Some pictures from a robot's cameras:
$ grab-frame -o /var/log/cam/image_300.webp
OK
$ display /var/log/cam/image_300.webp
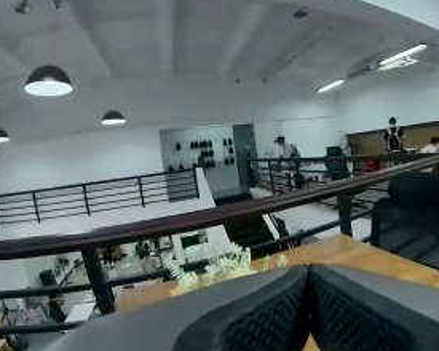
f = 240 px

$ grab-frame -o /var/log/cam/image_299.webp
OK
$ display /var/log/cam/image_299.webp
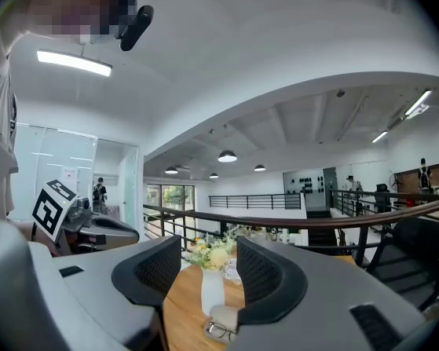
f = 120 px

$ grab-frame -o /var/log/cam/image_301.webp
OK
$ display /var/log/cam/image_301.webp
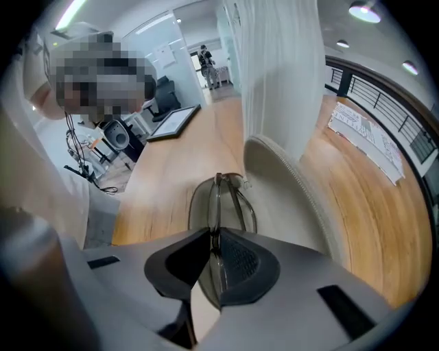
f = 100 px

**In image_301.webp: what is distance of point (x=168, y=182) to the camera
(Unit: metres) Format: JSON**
{"answer_m": 0.25}

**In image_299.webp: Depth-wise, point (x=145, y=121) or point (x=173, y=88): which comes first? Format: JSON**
{"answer": "point (x=173, y=88)"}

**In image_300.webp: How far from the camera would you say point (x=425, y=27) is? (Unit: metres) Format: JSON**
{"answer_m": 1.42}

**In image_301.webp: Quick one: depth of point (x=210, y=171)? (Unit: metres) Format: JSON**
{"answer_m": 0.23}

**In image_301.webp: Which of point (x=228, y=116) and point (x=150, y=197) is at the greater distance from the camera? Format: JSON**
{"answer": "point (x=228, y=116)"}

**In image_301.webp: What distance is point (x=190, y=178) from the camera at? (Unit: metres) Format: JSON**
{"answer_m": 0.24}

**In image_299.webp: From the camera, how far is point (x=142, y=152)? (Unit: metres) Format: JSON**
{"answer_m": 2.59}

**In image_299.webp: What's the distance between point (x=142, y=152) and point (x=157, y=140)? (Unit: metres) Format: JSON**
{"answer_m": 0.62}

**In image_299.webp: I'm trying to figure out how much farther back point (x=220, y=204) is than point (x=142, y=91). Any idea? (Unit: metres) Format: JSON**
{"answer_m": 6.45}

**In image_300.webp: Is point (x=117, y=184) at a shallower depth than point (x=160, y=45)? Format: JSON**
{"answer": false}

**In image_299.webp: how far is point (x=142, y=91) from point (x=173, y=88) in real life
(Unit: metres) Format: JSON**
{"answer_m": 0.86}

